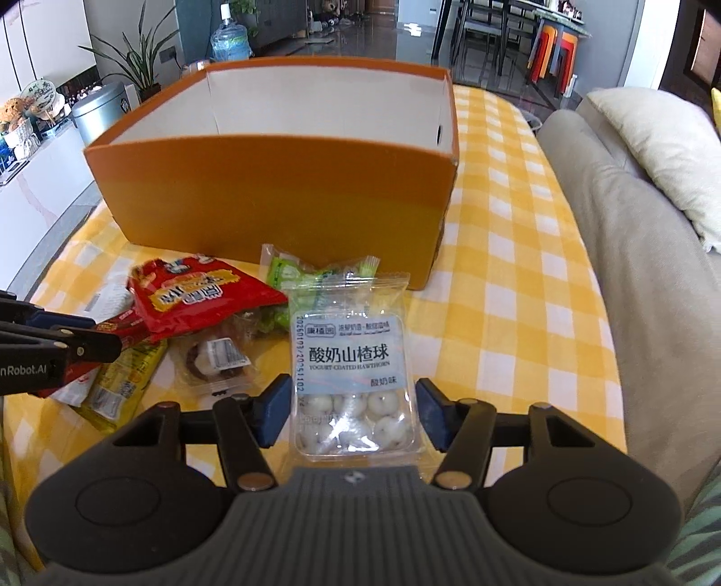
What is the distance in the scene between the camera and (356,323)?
150mm

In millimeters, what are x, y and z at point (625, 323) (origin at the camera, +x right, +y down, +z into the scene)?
(354, 25, 338)

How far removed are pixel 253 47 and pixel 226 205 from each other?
2641 millimetres

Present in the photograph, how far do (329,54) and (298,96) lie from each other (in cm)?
254.5

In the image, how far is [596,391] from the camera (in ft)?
0.659

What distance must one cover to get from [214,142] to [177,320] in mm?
108

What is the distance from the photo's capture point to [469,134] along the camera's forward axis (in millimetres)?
411

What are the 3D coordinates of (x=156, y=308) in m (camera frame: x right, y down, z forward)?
(-0.115, 0.002, 0.172)

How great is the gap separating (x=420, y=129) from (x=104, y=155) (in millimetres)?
318

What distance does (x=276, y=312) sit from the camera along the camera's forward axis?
212mm

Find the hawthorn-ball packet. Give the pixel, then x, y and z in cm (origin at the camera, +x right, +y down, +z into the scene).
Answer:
(351, 360), at (-0.2, 2.4, 14.1)

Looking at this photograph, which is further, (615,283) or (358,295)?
(615,283)

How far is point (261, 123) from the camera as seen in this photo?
0.371 meters

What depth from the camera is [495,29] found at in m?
1.833

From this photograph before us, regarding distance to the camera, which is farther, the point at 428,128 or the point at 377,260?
the point at 428,128

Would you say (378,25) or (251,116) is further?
(378,25)

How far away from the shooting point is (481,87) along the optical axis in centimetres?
178.8

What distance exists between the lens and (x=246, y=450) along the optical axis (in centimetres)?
6.7
